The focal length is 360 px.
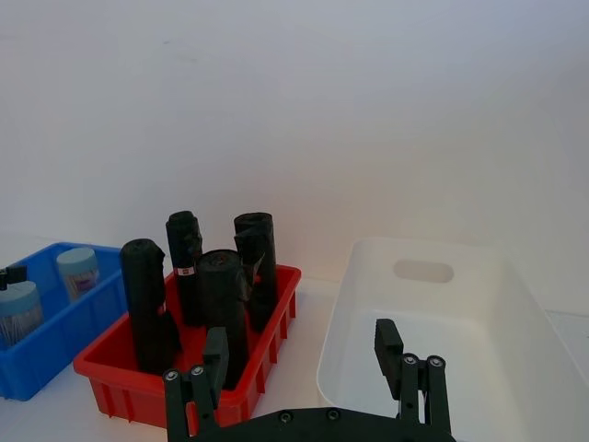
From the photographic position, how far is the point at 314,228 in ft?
1.952

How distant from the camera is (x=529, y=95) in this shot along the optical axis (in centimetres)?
43.0

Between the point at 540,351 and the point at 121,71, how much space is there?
2.176 ft

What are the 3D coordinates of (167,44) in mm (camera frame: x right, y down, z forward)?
(-186, -261, 531)

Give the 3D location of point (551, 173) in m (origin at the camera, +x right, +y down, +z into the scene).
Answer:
(0.332, -0.061, 0.460)

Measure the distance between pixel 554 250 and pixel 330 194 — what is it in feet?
1.060

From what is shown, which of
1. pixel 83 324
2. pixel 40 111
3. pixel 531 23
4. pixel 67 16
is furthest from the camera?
pixel 40 111

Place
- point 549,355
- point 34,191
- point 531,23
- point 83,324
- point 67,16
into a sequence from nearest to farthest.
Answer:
point 549,355 < point 531,23 < point 83,324 < point 67,16 < point 34,191

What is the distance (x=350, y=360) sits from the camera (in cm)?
44.2

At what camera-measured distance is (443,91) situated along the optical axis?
0.455 m

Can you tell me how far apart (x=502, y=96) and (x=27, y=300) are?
63.4 centimetres

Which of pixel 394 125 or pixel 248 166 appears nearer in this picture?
pixel 394 125

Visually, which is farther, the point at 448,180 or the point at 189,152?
the point at 189,152

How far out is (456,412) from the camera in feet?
1.227

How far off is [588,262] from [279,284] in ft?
1.410

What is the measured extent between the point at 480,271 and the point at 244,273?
12.57 inches

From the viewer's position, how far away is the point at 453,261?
18.95 inches

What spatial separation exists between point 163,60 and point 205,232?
29.1 cm

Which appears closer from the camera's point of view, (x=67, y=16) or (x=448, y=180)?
(x=448, y=180)

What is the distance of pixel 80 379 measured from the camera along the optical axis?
1.361 feet

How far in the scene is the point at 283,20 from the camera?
1.547ft

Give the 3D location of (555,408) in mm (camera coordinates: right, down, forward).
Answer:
(222, 158, 304)

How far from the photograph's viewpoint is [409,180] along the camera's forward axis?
0.517 m
